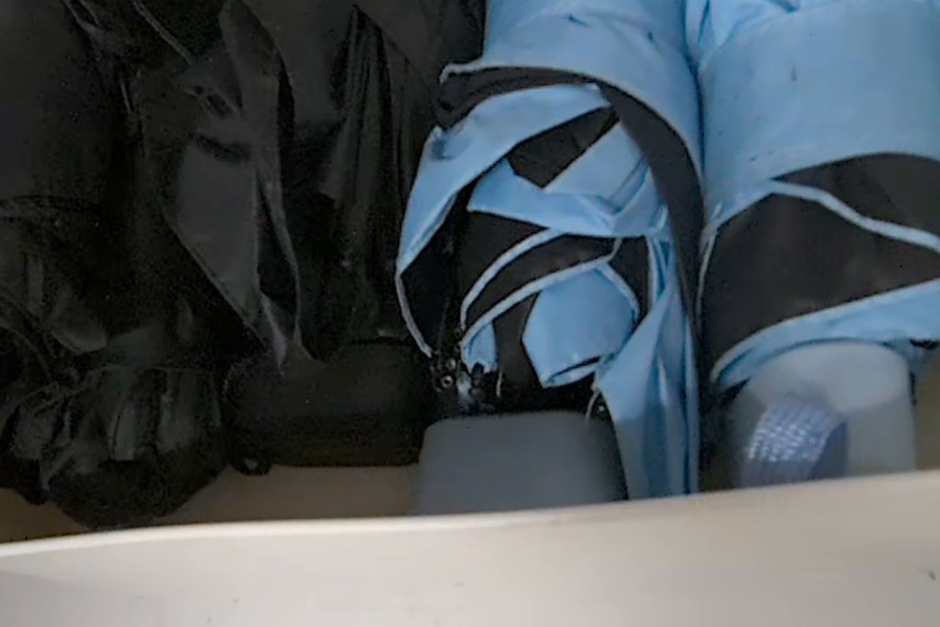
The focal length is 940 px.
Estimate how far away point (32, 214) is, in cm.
20.0
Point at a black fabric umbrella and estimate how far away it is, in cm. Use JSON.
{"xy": [24, 301], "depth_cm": 19.6}
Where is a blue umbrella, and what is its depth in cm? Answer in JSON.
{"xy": [554, 196], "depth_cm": 19.0}
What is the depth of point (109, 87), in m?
0.222
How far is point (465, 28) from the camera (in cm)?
23.5
